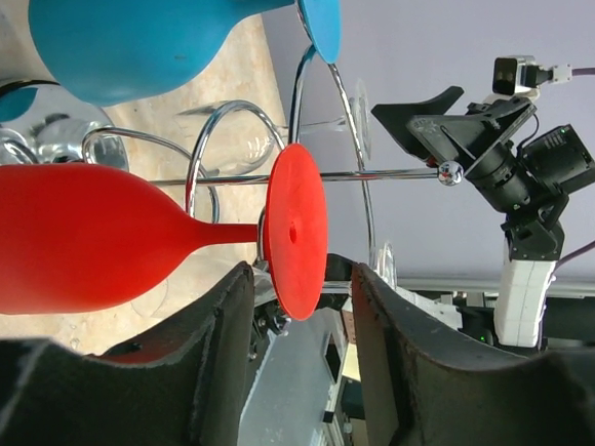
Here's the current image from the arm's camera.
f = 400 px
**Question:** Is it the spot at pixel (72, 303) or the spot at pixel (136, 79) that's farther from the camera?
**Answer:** The spot at pixel (136, 79)

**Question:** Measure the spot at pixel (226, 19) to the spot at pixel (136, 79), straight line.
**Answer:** 64 millimetres

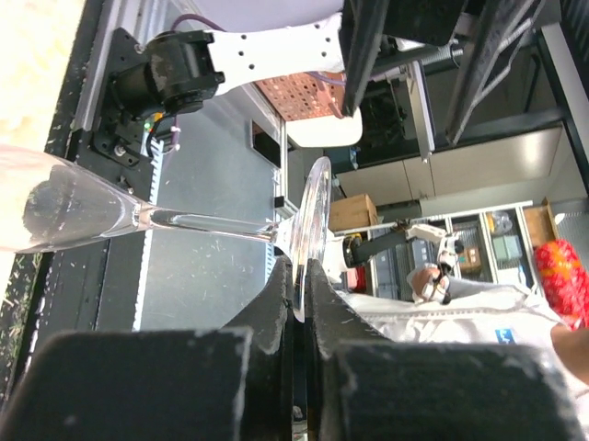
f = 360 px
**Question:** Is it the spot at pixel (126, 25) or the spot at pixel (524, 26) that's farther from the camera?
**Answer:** The spot at pixel (126, 25)

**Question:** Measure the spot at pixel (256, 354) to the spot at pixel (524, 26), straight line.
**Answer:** 199 millimetres

